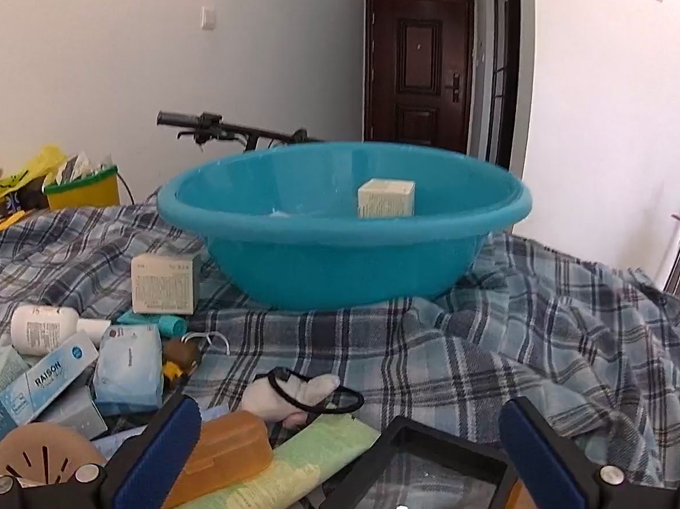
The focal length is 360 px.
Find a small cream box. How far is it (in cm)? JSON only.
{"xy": [384, 197], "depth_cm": 37.5}
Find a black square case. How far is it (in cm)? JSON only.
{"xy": [417, 498], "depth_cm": 14.0}
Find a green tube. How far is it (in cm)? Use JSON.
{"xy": [268, 487], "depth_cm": 12.1}
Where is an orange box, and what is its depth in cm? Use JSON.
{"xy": [224, 449], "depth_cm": 11.3}
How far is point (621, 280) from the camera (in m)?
0.32
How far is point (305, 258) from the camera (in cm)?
21.3
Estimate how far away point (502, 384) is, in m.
0.18
